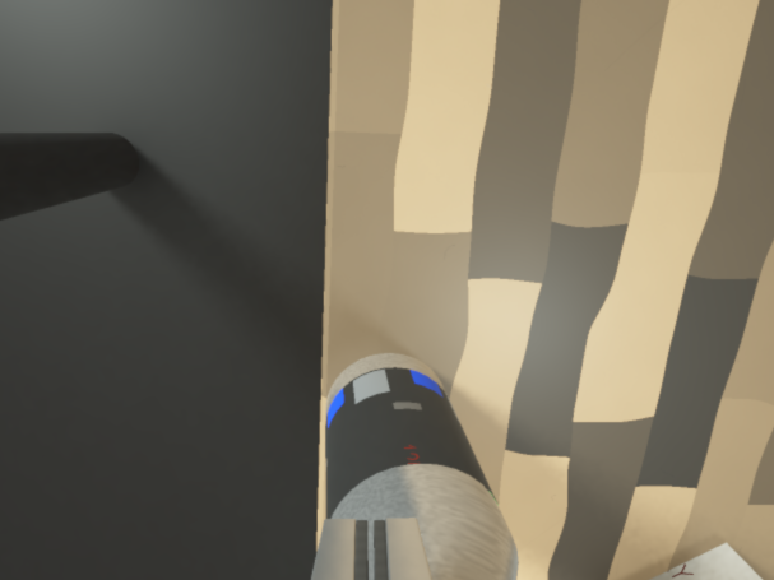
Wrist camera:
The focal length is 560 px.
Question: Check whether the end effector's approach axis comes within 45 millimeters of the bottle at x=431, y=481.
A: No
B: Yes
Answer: B

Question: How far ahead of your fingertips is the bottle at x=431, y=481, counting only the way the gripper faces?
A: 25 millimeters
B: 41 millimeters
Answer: B

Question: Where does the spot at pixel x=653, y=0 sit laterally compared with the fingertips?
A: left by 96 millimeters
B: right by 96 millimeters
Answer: B

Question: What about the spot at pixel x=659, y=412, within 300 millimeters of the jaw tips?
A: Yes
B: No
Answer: A

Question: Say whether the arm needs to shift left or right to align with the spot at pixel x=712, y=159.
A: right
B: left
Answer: A

